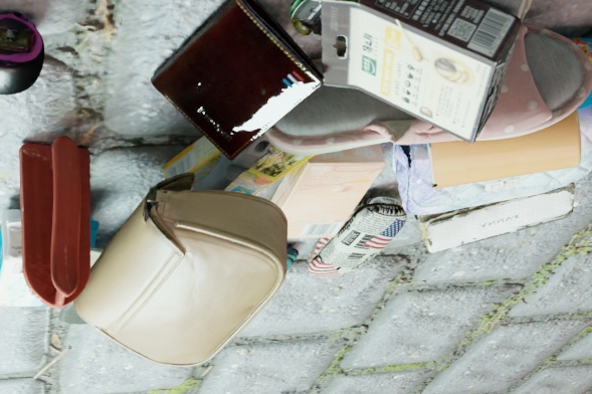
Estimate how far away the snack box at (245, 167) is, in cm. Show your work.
Edge pixels: (163, 172), (307, 157)
True span ≈ 13.6 cm
Apparent span = √((307 - 163)² + (172 - 157)²) = 145 px
Focal length ≈ 920 px
Depth = focal length · true span / apparent span = 920 · 13.6 / 145 = 86.3 cm
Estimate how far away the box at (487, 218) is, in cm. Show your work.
Edge pixels: (422, 236), (573, 204)
True span ≈ 17.0 cm
Apparent span = √((573 - 422)² + (236 - 204)²) = 154 px
Depth = focal length · true span / apparent span = 920 · 17.0 / 154 = 101.6 cm
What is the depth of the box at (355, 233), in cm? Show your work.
Edge pixels: (313, 276), (398, 199)
True span ≈ 13.1 cm
Apparent span = √((398 - 313)² + (276 - 199)²) = 115 px
Depth = focal length · true span / apparent span = 920 · 13.1 / 115 = 104.8 cm
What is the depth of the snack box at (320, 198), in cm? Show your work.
Edge pixels: (287, 221), (382, 152)
True span ≈ 12.3 cm
Apparent span = √((382 - 287)² + (221 - 152)²) = 117 px
Depth = focal length · true span / apparent span = 920 · 12.3 / 117 = 96.7 cm
